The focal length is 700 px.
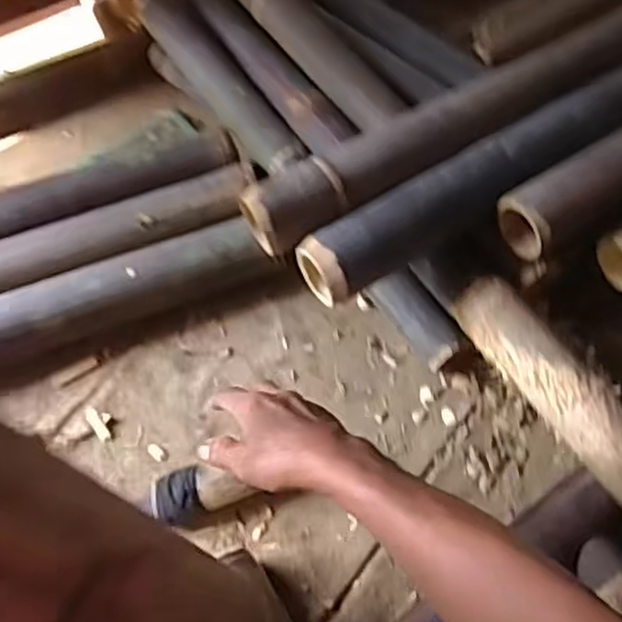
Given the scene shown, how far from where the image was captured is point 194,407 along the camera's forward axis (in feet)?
2.676

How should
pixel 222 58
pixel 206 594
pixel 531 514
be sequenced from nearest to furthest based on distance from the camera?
pixel 206 594, pixel 531 514, pixel 222 58

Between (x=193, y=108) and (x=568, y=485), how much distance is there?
2.368ft

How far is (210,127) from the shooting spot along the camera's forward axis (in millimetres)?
1011

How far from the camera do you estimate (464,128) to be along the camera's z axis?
2.310ft

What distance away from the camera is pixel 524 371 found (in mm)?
653

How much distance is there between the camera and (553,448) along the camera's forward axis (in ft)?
2.420

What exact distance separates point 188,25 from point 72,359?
18.24 inches

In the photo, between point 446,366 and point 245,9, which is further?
point 245,9

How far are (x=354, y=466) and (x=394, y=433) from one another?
0.261m

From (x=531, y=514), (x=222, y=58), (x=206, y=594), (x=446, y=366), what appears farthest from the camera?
(x=222, y=58)

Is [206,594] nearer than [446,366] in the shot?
Yes

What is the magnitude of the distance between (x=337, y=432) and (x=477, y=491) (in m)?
0.248

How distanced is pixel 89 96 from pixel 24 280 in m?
0.342

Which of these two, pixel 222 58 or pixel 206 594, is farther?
pixel 222 58

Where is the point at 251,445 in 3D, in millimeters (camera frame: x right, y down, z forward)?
(-43, 103, 572)

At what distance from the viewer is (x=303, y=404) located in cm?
59.8

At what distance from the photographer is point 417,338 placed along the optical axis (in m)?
0.775

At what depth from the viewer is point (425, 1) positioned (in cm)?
106.5

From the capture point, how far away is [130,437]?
0.808 meters

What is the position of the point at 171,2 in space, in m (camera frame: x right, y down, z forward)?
(-0.193, -0.434, 0.979)

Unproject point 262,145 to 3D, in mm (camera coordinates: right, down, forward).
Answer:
(-58, -207, 871)

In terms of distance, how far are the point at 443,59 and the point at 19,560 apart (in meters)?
0.851
